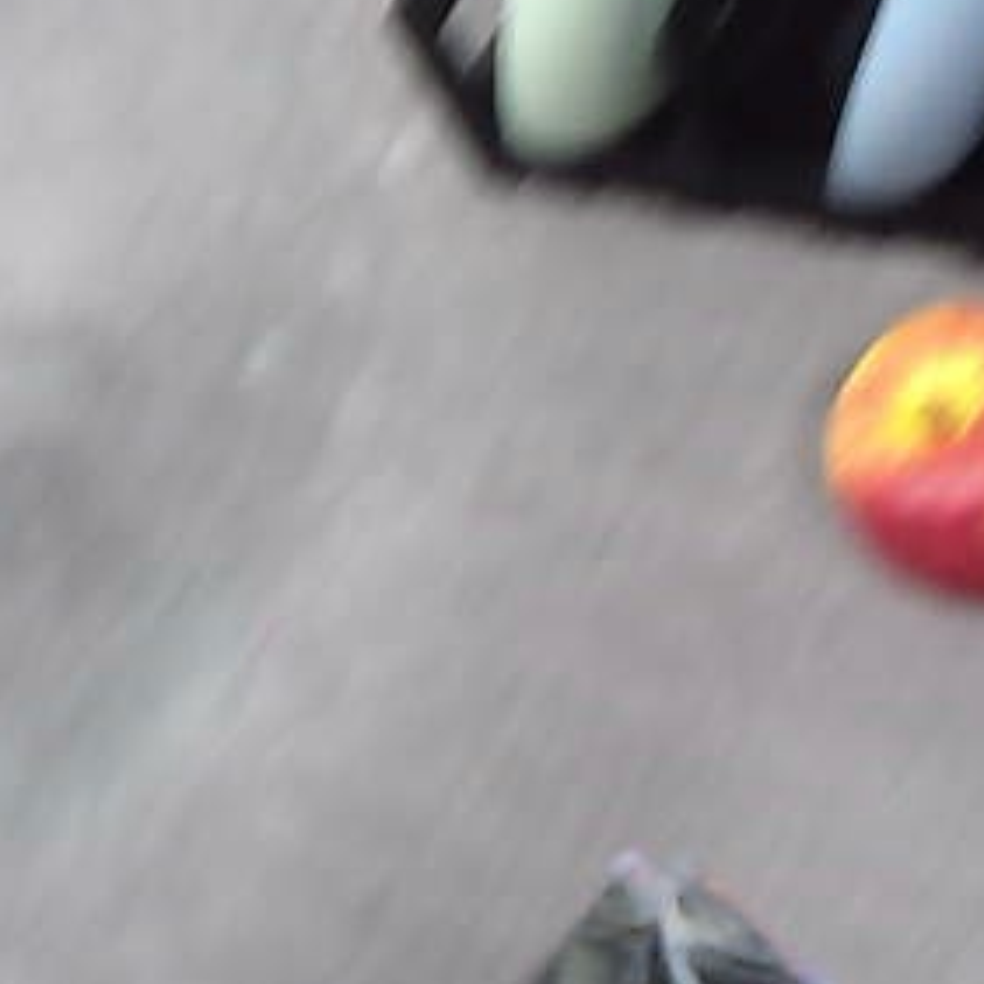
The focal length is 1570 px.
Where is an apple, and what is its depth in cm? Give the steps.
Pixel: (968, 442)
Edges: (969, 302), (969, 593)
Span in pixels = 593 − 302 = 291 px
Real span ≈ 7.2 cm
Depth = focal length × real span / span in pixels = 1570 × 7.2 / 291 = 38.8 cm
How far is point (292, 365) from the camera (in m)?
0.57
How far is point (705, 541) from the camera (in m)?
0.47
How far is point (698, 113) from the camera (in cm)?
51.1
